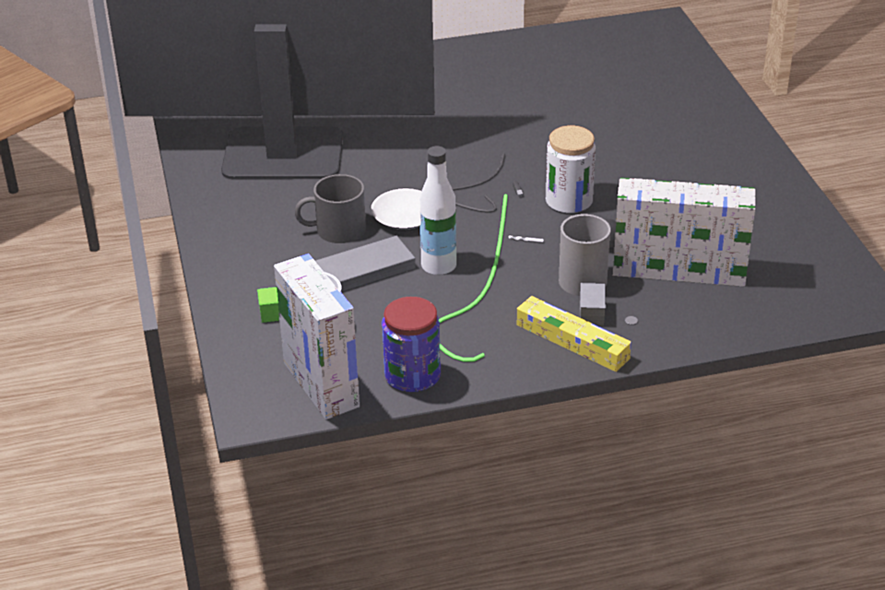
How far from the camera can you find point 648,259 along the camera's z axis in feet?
8.70

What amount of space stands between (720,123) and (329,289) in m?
1.06

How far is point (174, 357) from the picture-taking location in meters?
3.74

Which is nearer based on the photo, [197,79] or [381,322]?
[381,322]

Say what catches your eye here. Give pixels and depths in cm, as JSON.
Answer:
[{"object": "box", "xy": [369, 263], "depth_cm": 268.3}]

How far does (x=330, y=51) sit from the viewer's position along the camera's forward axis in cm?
285.1

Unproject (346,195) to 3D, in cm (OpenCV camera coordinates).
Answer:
(-17.1, -17.6, 280.7)

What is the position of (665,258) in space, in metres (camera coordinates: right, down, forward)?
(0.373, -0.061, 2.645)

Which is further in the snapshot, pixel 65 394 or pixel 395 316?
pixel 65 394

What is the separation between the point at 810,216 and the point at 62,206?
220.1 centimetres

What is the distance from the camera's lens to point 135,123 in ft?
13.12

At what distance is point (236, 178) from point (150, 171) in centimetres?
123.2

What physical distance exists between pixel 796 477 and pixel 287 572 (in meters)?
1.11

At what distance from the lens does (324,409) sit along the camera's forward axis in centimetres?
240.4

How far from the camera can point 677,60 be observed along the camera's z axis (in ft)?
10.66

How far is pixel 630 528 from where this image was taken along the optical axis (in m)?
3.29

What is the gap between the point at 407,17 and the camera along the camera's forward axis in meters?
2.81

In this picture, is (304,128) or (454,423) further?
(454,423)
